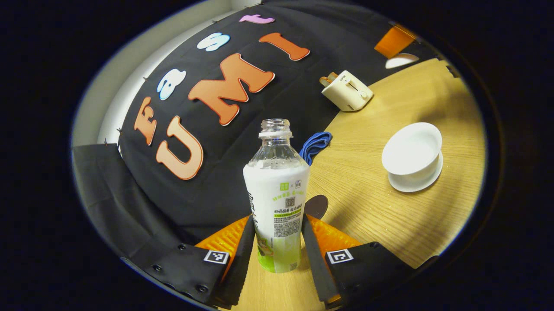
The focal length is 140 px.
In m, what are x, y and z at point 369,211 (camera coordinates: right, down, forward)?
(0.127, 0.083, 0.147)

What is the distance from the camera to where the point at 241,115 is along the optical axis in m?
0.56

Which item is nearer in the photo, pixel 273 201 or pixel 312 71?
pixel 273 201

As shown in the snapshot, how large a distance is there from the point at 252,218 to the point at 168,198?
0.74 metres

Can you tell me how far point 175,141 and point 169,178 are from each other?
22.9 centimetres

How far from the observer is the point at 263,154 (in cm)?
10.7

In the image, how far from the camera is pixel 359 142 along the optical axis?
30.9 centimetres

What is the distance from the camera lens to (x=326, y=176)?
1.080ft

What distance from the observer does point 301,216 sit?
0.12m

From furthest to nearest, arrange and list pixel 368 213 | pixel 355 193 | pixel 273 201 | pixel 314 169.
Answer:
1. pixel 314 169
2. pixel 355 193
3. pixel 368 213
4. pixel 273 201

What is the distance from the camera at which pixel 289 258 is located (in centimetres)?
11.3

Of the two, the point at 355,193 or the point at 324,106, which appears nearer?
the point at 355,193

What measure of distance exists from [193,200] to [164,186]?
0.657 ft

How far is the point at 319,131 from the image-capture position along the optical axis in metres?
0.64

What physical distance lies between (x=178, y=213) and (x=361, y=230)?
853 millimetres

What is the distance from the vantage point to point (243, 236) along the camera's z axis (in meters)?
0.10

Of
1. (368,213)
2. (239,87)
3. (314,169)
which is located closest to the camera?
(368,213)

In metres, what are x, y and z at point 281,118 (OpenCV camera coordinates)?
(0.020, -0.204, 0.596)

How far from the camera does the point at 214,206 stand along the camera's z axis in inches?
24.45

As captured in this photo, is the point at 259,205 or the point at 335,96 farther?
the point at 335,96

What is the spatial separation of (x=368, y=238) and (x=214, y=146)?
24.58 inches

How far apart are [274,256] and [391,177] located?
7.13 inches

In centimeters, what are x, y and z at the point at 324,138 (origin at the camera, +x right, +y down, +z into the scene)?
(17.2, -8.3, 47.7)
